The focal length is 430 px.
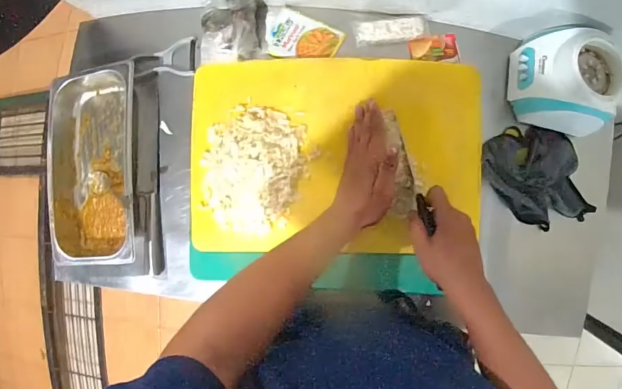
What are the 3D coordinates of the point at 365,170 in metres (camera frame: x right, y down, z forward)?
(0.071, -0.032, 0.555)

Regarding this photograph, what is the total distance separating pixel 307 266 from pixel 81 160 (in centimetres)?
49.1

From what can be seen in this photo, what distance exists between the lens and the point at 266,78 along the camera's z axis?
2.099ft

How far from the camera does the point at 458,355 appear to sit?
40.4cm

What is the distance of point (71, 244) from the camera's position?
26.06 inches

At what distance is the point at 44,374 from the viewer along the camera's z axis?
5.176ft

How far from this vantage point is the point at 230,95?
645 mm

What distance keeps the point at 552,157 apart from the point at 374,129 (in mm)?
290

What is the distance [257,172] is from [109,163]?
287 millimetres

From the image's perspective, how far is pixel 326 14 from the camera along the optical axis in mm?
648

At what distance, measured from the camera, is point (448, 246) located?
20.12 inches

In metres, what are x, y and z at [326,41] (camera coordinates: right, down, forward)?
(0.019, -0.245, 0.648)

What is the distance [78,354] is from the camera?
5.142ft

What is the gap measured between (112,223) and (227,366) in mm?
437

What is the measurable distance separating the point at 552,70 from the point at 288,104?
0.384 metres

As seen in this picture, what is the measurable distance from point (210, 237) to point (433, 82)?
41.2cm

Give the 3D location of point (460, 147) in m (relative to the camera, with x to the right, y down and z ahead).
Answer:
(0.216, -0.074, 0.597)

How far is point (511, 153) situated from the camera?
23.52 inches
